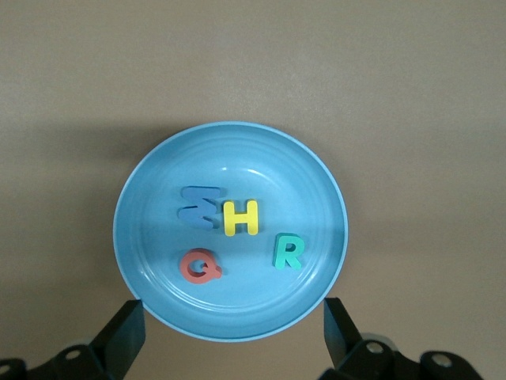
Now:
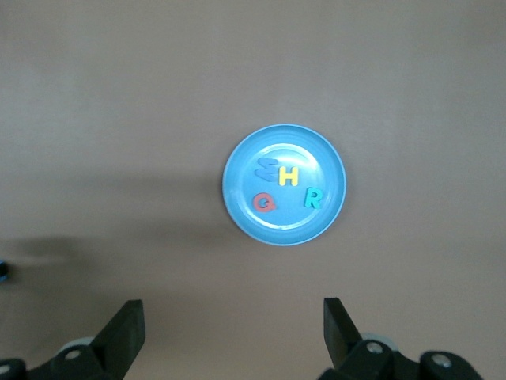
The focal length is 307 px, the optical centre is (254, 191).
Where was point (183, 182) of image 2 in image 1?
[43, 239]
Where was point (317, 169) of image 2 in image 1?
[293, 199]
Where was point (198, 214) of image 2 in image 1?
[83, 293]
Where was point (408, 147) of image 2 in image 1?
[453, 150]
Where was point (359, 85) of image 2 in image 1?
[366, 35]
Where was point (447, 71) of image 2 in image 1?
out of view
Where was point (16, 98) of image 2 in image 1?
out of view
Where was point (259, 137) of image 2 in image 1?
[178, 149]
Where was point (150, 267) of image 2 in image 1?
out of view
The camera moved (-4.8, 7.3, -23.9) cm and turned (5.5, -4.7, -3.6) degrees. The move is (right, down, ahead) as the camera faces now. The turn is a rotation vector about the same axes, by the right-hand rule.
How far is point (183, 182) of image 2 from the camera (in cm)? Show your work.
Same point in image 1: (43, 239)
Lens distortion: small
Without the rotation = (43, 239) rotated by (-5.5, 4.7, 3.6) degrees = (72, 254)
Shift in x = 72 - 183 = -111 px
Pixels from centre = 72 - 254 = -182 px
Depth = (focal length * move right - pixels from centre * move ahead) / shift = (307 * (-4.8) - (-182) * (-23.9)) / (-111) = (-1473.6 - 4349.8) / (-111) = -5823.4 / (-111) = 52.5 cm
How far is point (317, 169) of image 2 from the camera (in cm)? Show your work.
Same point in image 1: (293, 199)
Lens distortion: small
Without the rotation = (293, 199) rotated by (-5.5, 4.7, 3.6) degrees = (318, 232)
Shift in y = 232 - 169 = 63 px
Pixels from centre = 232 - 191 = 41 px
Depth = (focal length * move down - pixels from centre * move ahead) / shift = (307 * 7.3 - 41 * (-23.9)) / 63 = (2241.1 - (-979.9)) / 63 = 3221 / 63 = 51.1 cm
